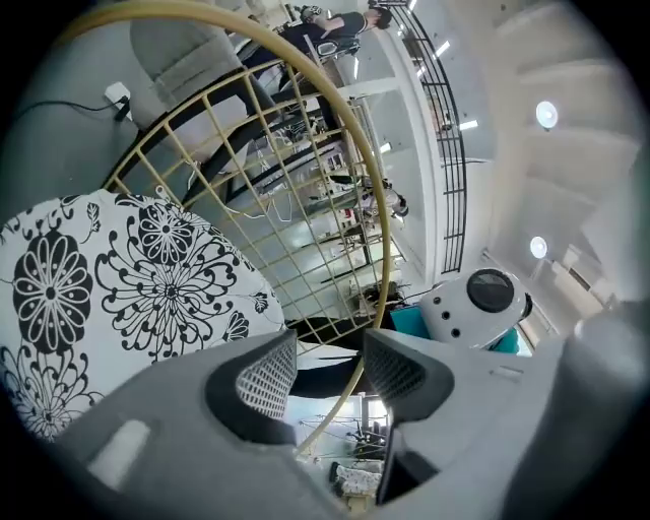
**For this photo, is the spot at pixel (288, 201) or the spot at pixel (223, 270) closer to the camera?**
the spot at pixel (223, 270)

**For this photo, is the spot at pixel (362, 135) or the spot at pixel (428, 238) closer to the camera?**
the spot at pixel (362, 135)

**For this photo, is the spot at pixel (430, 191) or the spot at pixel (238, 192) closer to the camera?**
the spot at pixel (238, 192)

